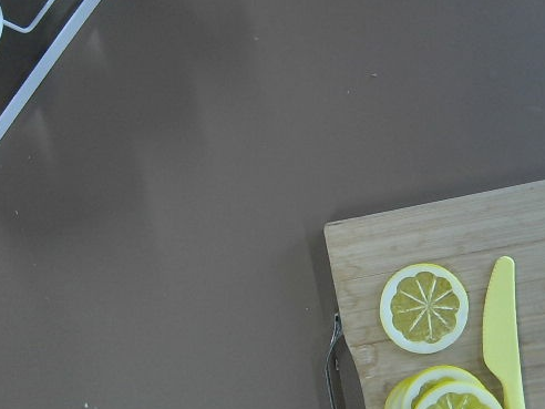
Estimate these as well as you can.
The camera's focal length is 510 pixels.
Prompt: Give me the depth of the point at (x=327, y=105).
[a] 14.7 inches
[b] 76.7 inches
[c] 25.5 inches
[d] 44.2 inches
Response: [a]

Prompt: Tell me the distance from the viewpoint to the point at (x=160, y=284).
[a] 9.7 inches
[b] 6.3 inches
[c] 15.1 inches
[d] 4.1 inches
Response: [c]

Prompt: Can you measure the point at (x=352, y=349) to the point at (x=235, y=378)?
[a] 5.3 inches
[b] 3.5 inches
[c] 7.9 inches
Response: [b]

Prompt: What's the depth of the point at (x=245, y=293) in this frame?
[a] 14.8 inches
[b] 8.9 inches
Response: [a]

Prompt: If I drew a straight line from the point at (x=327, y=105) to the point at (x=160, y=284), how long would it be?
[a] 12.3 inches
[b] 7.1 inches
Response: [b]

